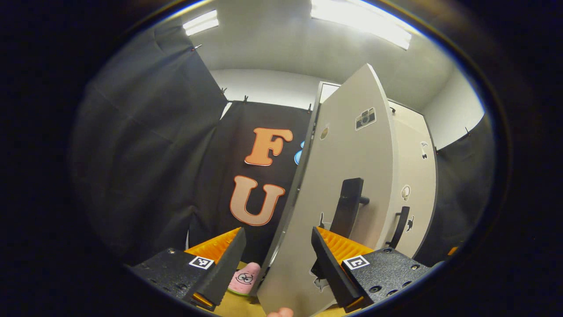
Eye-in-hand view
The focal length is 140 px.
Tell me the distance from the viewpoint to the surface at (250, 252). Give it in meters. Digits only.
0.728

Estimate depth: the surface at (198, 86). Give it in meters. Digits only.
0.628

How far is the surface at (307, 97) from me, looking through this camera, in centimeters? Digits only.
148.3

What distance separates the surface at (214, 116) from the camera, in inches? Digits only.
35.3

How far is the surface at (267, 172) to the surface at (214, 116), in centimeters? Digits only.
59.7

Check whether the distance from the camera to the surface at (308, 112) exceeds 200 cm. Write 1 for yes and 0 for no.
0

